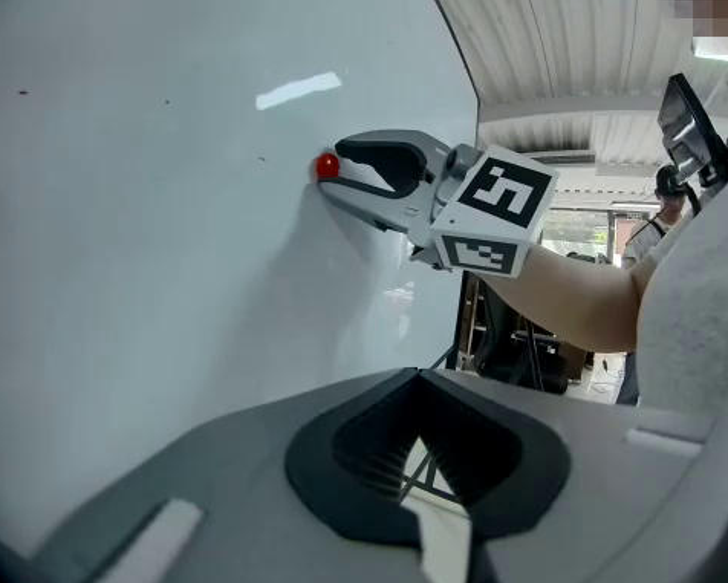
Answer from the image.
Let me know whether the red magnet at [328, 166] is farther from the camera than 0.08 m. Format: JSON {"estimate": true}
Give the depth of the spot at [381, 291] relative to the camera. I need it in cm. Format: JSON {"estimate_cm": 34.2}
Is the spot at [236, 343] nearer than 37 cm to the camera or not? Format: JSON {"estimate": true}
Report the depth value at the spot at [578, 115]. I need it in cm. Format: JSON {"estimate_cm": 124.8}
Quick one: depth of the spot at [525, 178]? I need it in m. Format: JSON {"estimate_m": 0.118}
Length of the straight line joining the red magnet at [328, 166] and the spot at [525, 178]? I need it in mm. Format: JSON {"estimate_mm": 175}
